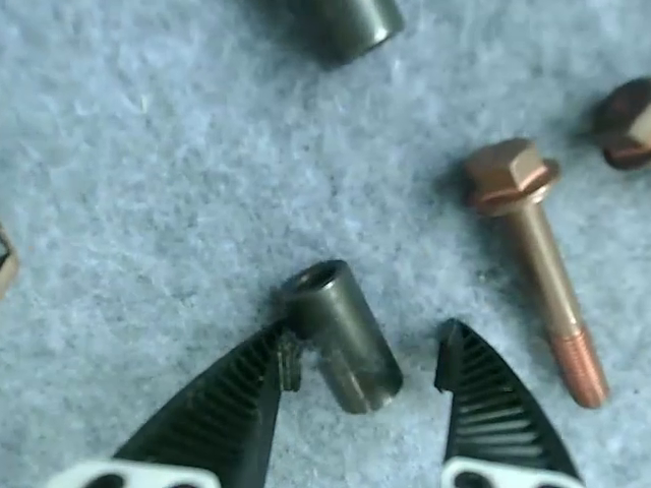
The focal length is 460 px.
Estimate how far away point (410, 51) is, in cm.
9.7
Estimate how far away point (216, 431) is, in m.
0.083
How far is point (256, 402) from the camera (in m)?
0.091
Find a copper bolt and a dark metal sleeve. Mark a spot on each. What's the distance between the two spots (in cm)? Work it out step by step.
Copper bolt: pixel (512, 177), depth ≈ 9.0 cm
Dark metal sleeve: pixel (329, 312), depth ≈ 10.3 cm
Gap in the image plane ≈ 4.6 cm
Depth gap = 10.3 - 9.0 = 1.3 cm
Total distance = √(gap in the image plane² + depth gap²) = √(4.6² + 1.3²) = 4.8 cm
